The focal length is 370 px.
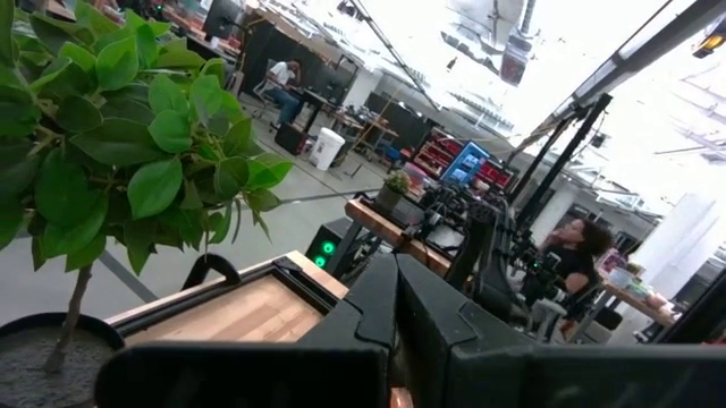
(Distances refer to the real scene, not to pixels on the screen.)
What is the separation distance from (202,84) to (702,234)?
437.7 cm

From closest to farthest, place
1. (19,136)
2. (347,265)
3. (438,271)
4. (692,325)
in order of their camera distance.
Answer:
(19,136), (692,325), (438,271), (347,265)

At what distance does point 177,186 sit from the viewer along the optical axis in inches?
8.97

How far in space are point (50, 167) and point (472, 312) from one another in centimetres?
25.0

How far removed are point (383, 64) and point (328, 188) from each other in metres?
1.709

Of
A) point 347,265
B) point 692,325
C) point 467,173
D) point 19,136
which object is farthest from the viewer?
point 467,173

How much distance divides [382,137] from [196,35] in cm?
234.2

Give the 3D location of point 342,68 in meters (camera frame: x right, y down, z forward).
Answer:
(-0.296, -1.756, 4.657)

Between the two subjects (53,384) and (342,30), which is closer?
(53,384)

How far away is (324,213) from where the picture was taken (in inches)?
138.47

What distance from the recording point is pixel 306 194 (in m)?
3.747

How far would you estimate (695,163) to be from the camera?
366.8cm

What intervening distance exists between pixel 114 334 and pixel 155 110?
12.36 inches

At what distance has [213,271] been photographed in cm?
71.8

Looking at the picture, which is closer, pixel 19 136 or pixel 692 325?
pixel 19 136

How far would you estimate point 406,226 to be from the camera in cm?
176.9

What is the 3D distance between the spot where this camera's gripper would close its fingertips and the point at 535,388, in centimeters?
7.3

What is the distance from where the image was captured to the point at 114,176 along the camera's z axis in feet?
0.747

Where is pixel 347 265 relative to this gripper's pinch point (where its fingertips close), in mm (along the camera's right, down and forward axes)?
(-112, 322, 2016)

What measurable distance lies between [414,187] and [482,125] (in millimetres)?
2677

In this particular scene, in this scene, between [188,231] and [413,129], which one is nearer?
[188,231]

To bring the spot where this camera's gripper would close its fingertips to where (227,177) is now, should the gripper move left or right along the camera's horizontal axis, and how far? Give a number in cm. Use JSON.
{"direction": "left", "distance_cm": 10.1}

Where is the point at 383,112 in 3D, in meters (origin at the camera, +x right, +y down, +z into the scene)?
(0.236, -1.193, 4.662)

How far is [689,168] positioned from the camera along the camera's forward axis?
12.151 feet

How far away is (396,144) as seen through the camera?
4699 mm

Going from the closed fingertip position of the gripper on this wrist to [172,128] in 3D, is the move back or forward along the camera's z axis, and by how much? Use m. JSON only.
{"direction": "forward", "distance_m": 0.116}

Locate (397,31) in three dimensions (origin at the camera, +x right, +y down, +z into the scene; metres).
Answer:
(0.389, -2.120, 4.414)
